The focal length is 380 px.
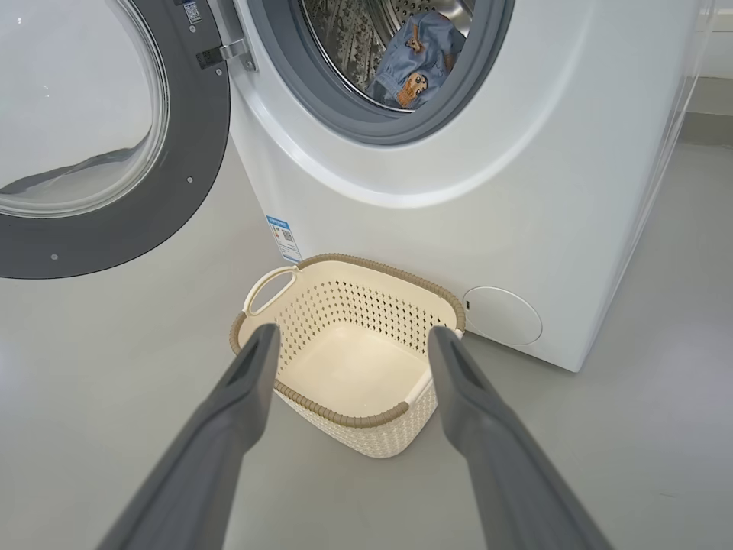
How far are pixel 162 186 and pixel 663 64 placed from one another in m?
0.530

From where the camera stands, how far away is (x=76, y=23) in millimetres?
357

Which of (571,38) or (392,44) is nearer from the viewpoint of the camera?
(571,38)

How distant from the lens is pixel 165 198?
1.651ft

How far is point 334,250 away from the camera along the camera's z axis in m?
0.651

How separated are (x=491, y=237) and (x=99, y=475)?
62.3cm

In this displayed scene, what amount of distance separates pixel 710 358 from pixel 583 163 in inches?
14.96

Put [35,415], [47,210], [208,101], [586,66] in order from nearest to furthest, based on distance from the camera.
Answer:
[586,66] → [47,210] → [208,101] → [35,415]

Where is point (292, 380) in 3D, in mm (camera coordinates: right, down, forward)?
(-115, 163, 578)

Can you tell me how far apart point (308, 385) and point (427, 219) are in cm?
30.5

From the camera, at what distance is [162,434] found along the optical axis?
544 millimetres

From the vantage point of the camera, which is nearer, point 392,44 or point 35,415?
point 392,44

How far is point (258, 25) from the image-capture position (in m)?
0.453

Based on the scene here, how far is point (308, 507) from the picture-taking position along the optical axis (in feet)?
1.440

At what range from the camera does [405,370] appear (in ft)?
1.849

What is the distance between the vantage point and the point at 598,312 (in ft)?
1.356

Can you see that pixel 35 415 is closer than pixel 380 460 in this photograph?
No

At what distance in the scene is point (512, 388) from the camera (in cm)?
51.4

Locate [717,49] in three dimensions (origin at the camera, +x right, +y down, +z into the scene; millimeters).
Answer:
(841, -540, 903)

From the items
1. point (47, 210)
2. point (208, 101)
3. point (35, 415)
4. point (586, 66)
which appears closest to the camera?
point (586, 66)

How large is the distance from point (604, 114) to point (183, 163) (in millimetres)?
476

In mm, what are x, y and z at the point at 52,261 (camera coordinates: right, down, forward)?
(-403, -17, 451)

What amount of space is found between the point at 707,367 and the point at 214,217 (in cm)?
106.5
